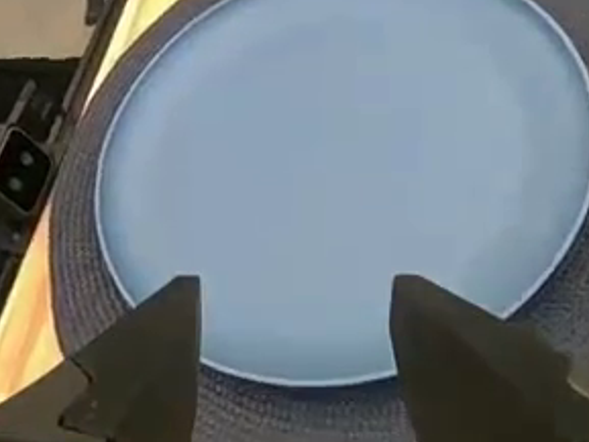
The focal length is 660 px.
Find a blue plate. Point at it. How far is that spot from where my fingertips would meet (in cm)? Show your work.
Where the fingertips would meet: at (295, 298), depth ≈ 10.9 cm
Blue plate: at (353, 139), depth ≈ 36.5 cm
Forward = object depth - fingertip depth = 36.5 - 10.9 = 25.6 cm
Right of the fingertips ≈ 5.7 cm
Down from the fingertips ≈ -4.4 cm
Distance = √(forward² + right² + down²) = √(25.6² + 5.7² + (-4.4)²) = 26.6 cm
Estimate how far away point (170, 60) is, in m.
0.436
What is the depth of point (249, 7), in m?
0.439
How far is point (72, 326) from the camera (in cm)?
36.8
